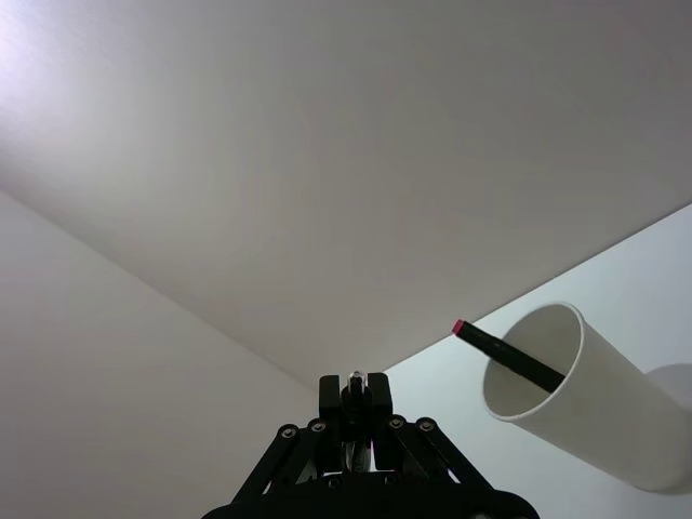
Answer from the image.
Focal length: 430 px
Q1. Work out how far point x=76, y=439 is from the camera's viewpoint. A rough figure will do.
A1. 72 cm

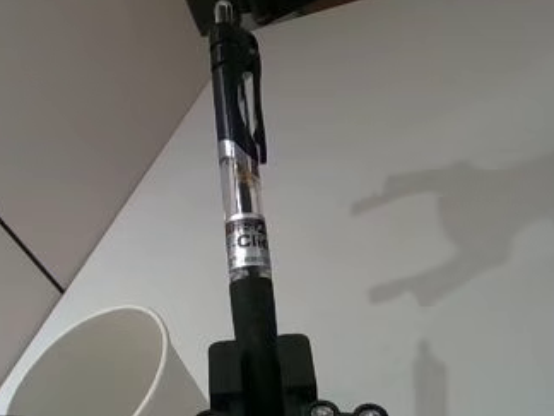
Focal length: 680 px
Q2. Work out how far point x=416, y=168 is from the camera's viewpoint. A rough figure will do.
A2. 55 cm

